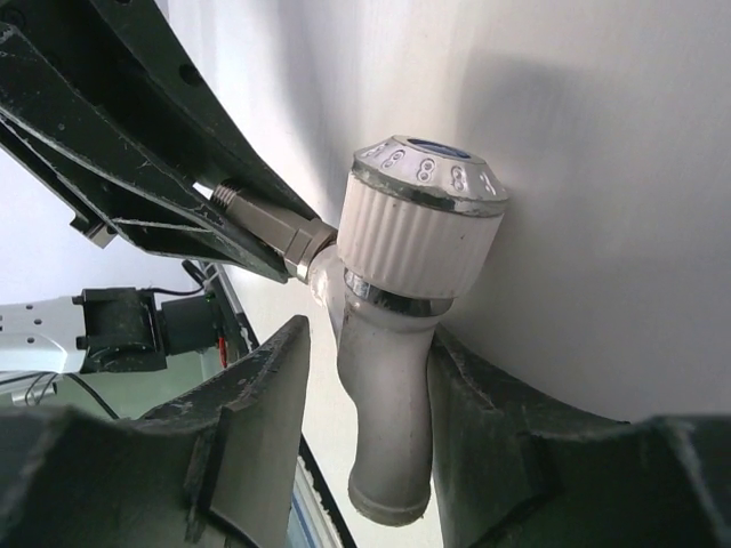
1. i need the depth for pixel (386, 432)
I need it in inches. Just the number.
4.5
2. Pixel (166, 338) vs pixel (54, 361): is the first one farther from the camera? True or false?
true
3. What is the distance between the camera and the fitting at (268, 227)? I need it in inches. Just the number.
7.1
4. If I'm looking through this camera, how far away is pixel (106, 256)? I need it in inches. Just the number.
28.8
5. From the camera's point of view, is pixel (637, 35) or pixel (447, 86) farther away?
pixel (447, 86)
